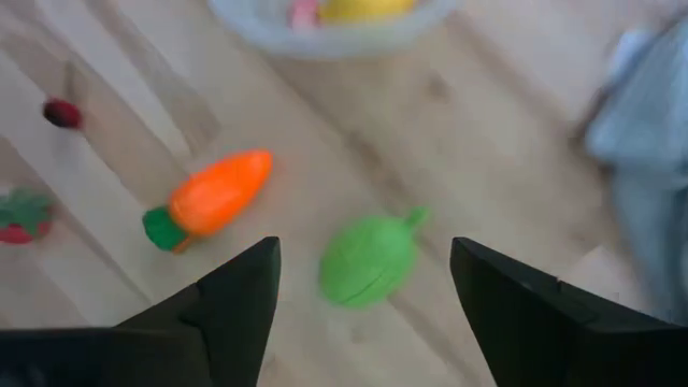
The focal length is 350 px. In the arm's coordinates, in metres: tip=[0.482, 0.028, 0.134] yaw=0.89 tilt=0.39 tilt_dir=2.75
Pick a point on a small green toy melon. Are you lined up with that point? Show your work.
Small green toy melon: pixel (369, 258)
Going straight down, the gripper lands at: (381, 226)
Offset right in the picture ~ -0.006 m
Offset up in the picture ~ -0.019 m
Picture right, in the arm's axes = (cos(yaw), sin(yaw)) = (cos(0.89), sin(0.89)) = (0.629, 0.777)
Picture up, in the arm's axes = (-sin(yaw), cos(yaw)) = (-0.777, 0.629)
Move = offset right * picture right + offset up * picture up = -0.006 * (0.629, 0.777) + (-0.019) * (-0.777, 0.629) = (0.011, -0.017) m
New position = tip + move = (0.482, 0.028) + (0.011, -0.017) = (0.493, 0.011) m
Length of the move = sqrt(0.011**2 + (-0.017)**2) = 0.02025 m
Lined up (within 0.02 m)? 0.02025 >= 0.02, so no
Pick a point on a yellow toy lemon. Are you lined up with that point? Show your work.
Yellow toy lemon: pixel (355, 15)
Going straight down, the gripper lands at: (381, 226)
Offset right in the picture ~ -0.015 m
Offset up in the picture ~ 0.122 m
Picture right, in the arm's axes = (cos(yaw), sin(yaw)) = (cos(0.89), sin(0.89)) = (0.629, 0.777)
Picture up, in the arm's axes = (-sin(yaw), cos(yaw)) = (-0.777, 0.629)
Move = offset right * picture right + offset up * picture up = -0.015 * (0.629, 0.777) + 0.122 * (-0.777, 0.629) = (-0.104, 0.065) m
New position = tip + move = (0.482, 0.028) + (-0.104, 0.065) = (0.378, 0.093) m
Length of the move = sqrt((-0.104)**2 + 0.065**2) = 0.123 m
Lined up (within 0.02 m)? 0.123 >= 0.02, so no
